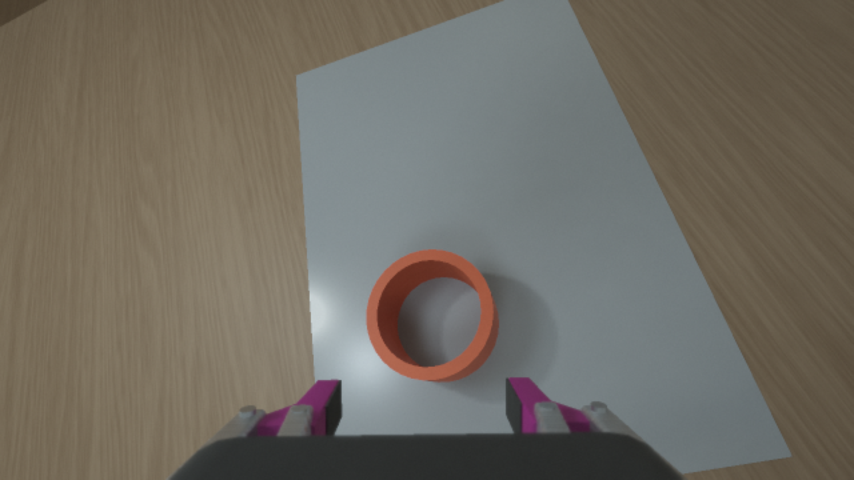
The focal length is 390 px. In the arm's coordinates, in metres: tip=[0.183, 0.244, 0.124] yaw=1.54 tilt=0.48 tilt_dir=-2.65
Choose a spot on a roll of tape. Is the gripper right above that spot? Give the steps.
Roll of tape: at (396, 294)
Spot straight below the gripper: (480, 395)
Offset right in the picture ≈ -0.060 m
Offset up in the picture ≈ 0.077 m
Picture right, in the arm's axes = (cos(yaw), sin(yaw)) = (cos(1.54), sin(1.54)) = (0.031, 1.000)
Picture up, in the arm's axes = (-sin(yaw), cos(yaw)) = (-1.000, 0.031)
Move = offset right · picture right + offset up · picture up = -0.060 · (0.031, 1.000) + 0.077 · (-1.000, 0.031) = (-0.079, -0.058) m
New position = tip + move = (0.183, 0.244) + (-0.079, -0.058) = (0.104, 0.186) m
Distance to move = √((-0.079)² + (-0.058)²) = 0.098 m
Lined up (within 0.02 m)? 0.098 ≥ 0.02, so no
